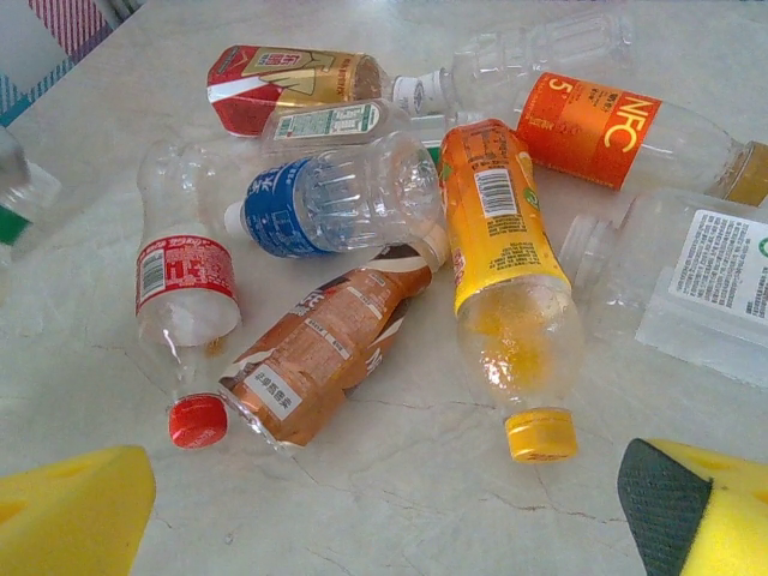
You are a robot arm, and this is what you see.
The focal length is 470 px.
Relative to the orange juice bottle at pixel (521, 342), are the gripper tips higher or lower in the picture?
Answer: lower
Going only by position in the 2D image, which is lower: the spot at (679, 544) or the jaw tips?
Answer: the spot at (679, 544)
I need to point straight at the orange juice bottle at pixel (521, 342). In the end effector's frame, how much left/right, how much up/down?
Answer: right 6.7cm, down 5.1cm
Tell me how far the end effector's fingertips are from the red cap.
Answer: approximately 18.9cm
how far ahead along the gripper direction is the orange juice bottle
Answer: approximately 12.5cm
